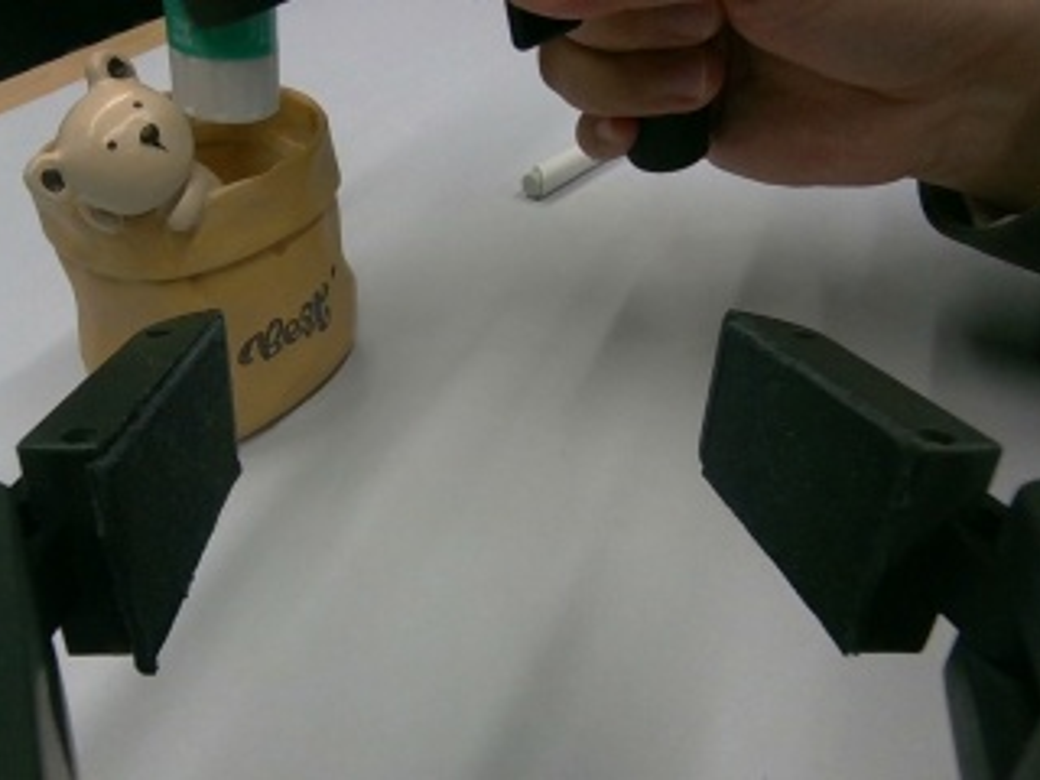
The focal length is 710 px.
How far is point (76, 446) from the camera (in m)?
0.07
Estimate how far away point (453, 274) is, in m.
0.27
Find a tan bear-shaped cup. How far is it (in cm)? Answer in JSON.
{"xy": [186, 203], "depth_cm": 15.7}
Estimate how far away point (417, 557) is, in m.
0.18
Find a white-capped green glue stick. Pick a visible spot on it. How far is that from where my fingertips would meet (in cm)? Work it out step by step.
Where the fingertips would meet: at (453, 360), depth ~ 10.8 cm
White-capped green glue stick: at (222, 56), depth ~ 16.2 cm
Forward = object depth - fingertip depth = 16.2 - 10.8 = 5.4 cm
Right of the fingertips ~ -5.1 cm
Down from the fingertips ~ -7.2 cm
Straight-line distance = sqrt(forward**2 + right**2 + down**2) = sqrt(5.4**2 + (-5.1)**2 + (-7.2)**2) = 10.3 cm
